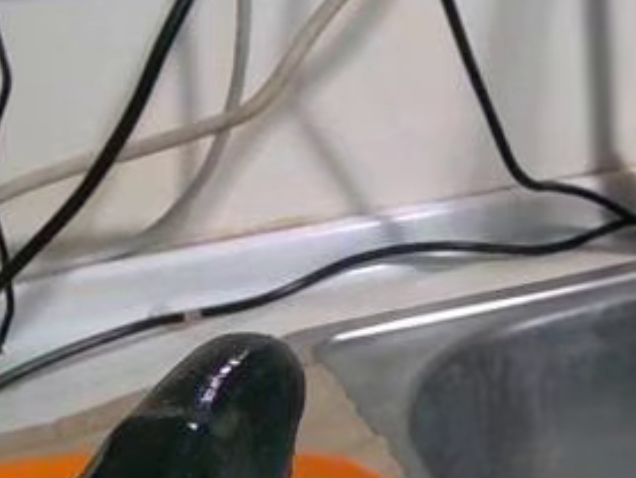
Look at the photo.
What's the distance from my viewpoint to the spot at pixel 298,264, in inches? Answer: 21.0
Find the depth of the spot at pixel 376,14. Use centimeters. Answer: 52.2
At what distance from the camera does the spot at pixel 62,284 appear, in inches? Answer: 20.1
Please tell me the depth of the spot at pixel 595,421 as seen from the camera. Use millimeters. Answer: 487
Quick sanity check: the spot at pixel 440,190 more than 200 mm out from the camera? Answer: yep
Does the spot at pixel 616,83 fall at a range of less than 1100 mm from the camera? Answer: yep
